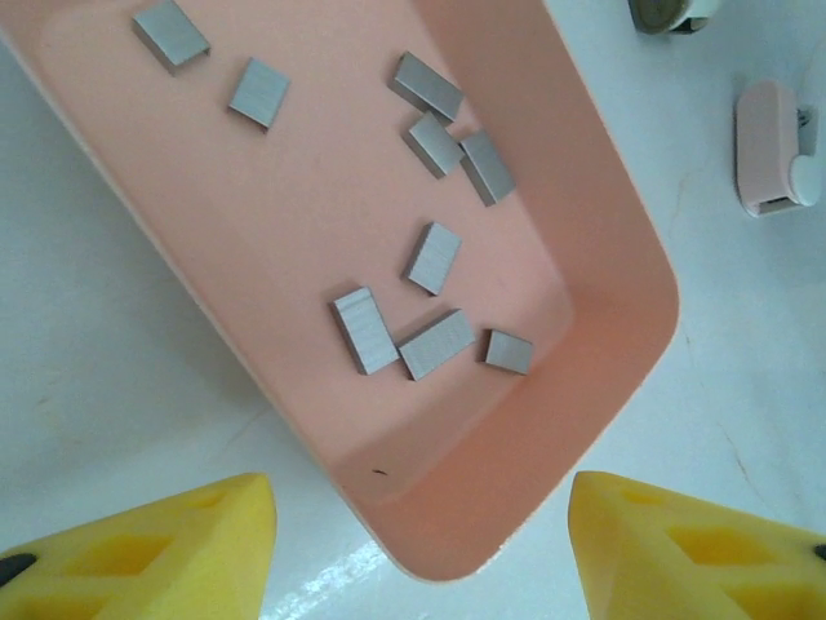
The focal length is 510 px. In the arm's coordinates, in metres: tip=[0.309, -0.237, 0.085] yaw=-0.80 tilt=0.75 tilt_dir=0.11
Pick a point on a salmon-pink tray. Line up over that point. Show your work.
Salmon-pink tray: at (607, 349)
Spot straight below the gripper: (312, 450)
Offset right in the picture ≈ 0.101 m
Offset up in the picture ≈ 0.030 m
Picture right, in the arm's axes = (cos(yaw), sin(yaw)) = (cos(-0.80), sin(-0.80)) = (0.697, -0.717)
Picture up, in the arm's axes = (-sin(yaw), cos(yaw)) = (0.717, 0.697)
Move = offset right * picture right + offset up * picture up = 0.101 * (0.697, -0.717) + 0.030 * (0.717, 0.697) = (0.092, -0.052) m
Goal = tip + move = (0.309, -0.237) + (0.092, -0.052) = (0.401, -0.289) m
Length of the move = sqrt(0.092^2 + (-0.052)^2) = 0.106 m
Already lined up (within 0.02 m)? 0.106 >= 0.02, so no
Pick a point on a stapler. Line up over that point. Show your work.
Stapler: at (771, 149)
Spot straight below the gripper: (312, 450)
Offset right in the picture ≈ 0.229 m
Offset up in the picture ≈ 0.131 m
Picture right, in the arm's axes = (cos(yaw), sin(yaw)) = (cos(-0.80), sin(-0.80)) = (0.697, -0.717)
Picture up, in the arm's axes = (-sin(yaw), cos(yaw)) = (0.717, 0.697)
Move = offset right * picture right + offset up * picture up = 0.229 * (0.697, -0.717) + 0.131 * (0.717, 0.697) = (0.254, -0.073) m
Goal = tip + move = (0.309, -0.237) + (0.254, -0.073) = (0.563, -0.310) m
Length of the move = sqrt(0.254^2 + (-0.073)^2) = 0.264 m
Already lined up (within 0.02 m)? 0.264 >= 0.02, so no
